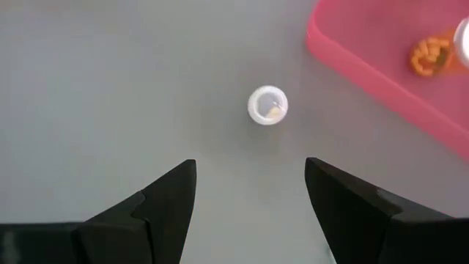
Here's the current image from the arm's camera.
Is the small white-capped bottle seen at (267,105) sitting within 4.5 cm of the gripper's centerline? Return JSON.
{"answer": true}
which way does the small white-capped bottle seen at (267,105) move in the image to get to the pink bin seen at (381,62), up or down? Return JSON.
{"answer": "up"}
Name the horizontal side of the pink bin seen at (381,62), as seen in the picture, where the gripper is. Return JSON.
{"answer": "left"}
